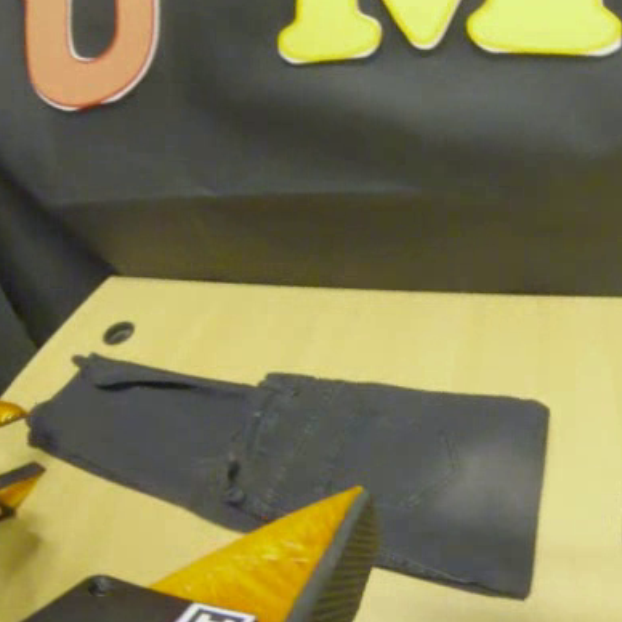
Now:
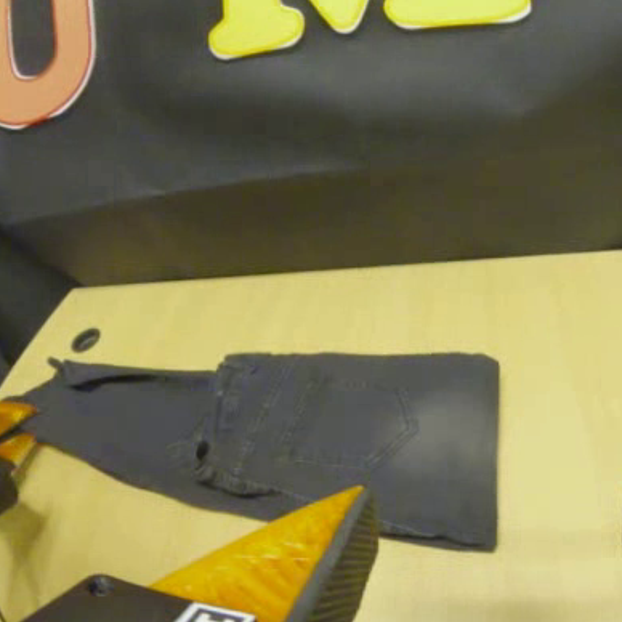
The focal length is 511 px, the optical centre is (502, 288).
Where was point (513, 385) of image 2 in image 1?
[560, 433]
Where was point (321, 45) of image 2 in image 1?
[397, 59]
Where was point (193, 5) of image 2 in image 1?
[264, 3]
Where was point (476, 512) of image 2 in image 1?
[514, 561]
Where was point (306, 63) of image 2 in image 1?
[380, 76]
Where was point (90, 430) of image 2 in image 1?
[113, 436]
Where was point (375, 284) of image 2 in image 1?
[426, 311]
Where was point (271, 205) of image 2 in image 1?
[328, 221]
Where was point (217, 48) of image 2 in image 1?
[286, 51]
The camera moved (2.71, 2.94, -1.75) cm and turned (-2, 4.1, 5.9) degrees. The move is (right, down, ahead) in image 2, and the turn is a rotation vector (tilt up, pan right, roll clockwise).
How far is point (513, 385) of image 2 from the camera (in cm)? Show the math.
In image 1: (560, 433)
Lens distortion: too large to triangulate
Depth by eye ≈ 51.9 cm
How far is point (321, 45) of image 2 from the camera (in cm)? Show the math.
In image 1: (397, 59)
Lens distortion: too large to triangulate
Depth by eye ≈ 45.0 cm
